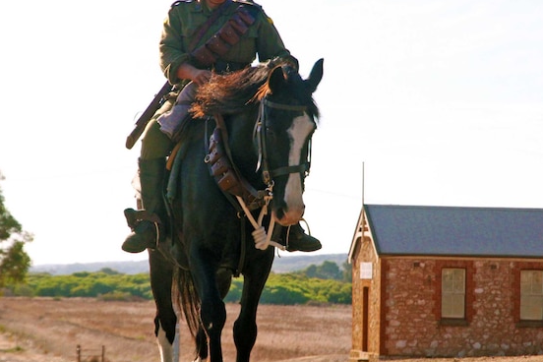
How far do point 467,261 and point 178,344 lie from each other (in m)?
11.4

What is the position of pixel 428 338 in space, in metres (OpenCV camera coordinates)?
(5.13, 5.16, 66.27)

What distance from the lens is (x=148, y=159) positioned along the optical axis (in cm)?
1608

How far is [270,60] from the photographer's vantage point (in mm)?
14784

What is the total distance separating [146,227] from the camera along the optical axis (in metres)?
16.0

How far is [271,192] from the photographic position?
13.4 metres

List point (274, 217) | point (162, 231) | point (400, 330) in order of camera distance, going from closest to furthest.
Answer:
point (274, 217), point (162, 231), point (400, 330)

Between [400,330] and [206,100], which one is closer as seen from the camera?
[206,100]

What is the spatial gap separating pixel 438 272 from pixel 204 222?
173 feet

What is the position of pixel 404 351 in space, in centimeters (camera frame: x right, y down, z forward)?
(433, 555, 6594)

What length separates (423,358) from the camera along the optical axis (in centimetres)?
6432

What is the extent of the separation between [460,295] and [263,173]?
54017mm

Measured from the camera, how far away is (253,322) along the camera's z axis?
1505cm

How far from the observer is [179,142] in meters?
15.4

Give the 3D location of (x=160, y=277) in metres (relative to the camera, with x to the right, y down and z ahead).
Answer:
(-0.96, 0.84, 17.45)

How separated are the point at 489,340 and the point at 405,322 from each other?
278 cm

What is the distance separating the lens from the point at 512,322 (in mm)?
66202

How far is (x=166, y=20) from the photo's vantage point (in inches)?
661

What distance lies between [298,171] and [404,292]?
2110 inches

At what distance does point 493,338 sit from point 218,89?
5238 centimetres

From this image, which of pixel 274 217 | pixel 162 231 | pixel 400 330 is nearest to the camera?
pixel 274 217

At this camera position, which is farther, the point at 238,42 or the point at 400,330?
the point at 400,330

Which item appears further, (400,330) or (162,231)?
(400,330)
